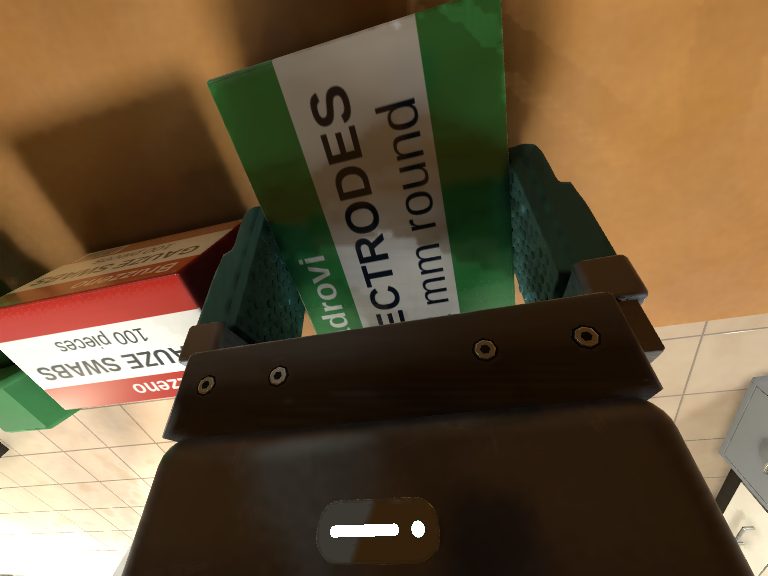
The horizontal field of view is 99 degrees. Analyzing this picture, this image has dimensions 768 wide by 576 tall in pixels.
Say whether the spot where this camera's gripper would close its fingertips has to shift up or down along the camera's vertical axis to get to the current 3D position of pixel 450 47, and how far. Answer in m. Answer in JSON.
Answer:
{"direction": "up", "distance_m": 0.036}

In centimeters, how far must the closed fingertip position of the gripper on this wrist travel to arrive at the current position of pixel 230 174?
8.1

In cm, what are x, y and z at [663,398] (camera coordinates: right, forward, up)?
(110.6, 128.8, -43.7)

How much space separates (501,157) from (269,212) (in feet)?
0.258

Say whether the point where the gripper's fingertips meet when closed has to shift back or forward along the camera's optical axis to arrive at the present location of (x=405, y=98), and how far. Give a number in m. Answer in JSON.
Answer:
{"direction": "back", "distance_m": 0.035}

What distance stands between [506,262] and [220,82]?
4.22 inches

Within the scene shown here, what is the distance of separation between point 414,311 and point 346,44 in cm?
9.0

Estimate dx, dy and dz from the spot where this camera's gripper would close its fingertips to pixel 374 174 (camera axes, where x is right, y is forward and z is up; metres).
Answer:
(-0.006, -0.024, 0.009)

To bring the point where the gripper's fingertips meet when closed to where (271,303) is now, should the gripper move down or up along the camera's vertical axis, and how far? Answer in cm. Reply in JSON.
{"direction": "down", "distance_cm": 3.3}

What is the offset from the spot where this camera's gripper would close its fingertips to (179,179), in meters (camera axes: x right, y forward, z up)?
(-0.099, 0.025, 0.023)

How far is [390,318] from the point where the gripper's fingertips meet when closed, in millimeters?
41

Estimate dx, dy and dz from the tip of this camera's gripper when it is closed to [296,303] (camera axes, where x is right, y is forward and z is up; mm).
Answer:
(-38, 1, -34)

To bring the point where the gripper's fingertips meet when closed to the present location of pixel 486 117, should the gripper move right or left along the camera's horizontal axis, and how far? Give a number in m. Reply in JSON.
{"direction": "right", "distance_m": 0.027}

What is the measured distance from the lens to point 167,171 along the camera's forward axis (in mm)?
152

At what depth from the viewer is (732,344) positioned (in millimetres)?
1133

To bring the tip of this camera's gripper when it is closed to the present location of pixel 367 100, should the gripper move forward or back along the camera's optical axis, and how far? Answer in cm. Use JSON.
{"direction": "back", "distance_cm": 3.4}

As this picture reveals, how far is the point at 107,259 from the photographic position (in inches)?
6.07

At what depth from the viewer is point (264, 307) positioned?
106 millimetres

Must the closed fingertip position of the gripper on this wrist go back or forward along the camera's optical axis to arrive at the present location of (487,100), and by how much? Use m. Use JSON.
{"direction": "back", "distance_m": 0.036}

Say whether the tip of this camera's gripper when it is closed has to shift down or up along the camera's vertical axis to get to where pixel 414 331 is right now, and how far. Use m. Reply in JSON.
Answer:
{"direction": "down", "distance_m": 0.037}
